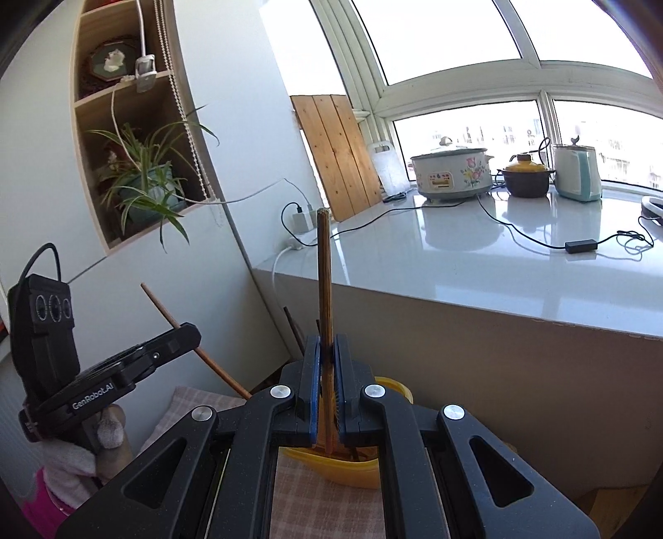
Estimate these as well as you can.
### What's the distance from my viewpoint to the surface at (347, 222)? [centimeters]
75.8

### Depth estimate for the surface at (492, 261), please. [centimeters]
32.1

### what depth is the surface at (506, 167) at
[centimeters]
55.3

